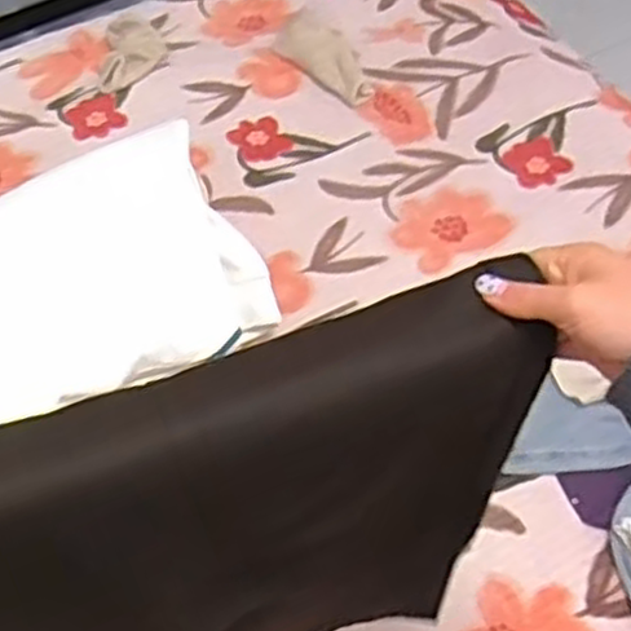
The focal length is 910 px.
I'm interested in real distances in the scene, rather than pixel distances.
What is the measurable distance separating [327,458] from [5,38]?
1.794m

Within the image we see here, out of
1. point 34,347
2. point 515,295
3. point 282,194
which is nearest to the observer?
point 515,295

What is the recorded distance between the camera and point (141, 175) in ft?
3.763

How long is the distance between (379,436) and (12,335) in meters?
0.683

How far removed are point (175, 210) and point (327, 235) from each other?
267 mm

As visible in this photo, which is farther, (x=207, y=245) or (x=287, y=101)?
(x=287, y=101)

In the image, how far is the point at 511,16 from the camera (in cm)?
158.2

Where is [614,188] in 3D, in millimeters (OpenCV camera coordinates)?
(425, -180, 1348)

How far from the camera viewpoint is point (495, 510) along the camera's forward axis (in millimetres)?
1106

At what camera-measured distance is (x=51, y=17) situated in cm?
196.6

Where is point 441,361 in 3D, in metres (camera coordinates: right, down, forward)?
(0.064, 0.024, 0.475)

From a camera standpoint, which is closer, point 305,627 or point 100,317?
point 305,627

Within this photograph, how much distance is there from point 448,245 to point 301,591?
73.5 centimetres

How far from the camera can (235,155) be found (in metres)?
1.397

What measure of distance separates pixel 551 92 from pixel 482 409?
3.492 feet

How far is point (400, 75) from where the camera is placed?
149.1 centimetres

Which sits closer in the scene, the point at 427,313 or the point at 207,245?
the point at 427,313

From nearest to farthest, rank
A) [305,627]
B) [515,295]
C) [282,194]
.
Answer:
[515,295] → [305,627] → [282,194]

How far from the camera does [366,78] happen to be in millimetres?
1480

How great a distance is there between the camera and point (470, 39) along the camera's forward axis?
155.1cm

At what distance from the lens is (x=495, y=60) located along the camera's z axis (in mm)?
1541

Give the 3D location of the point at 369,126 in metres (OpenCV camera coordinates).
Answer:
(0.081, -0.292, 1.435)

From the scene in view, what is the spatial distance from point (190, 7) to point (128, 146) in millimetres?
522
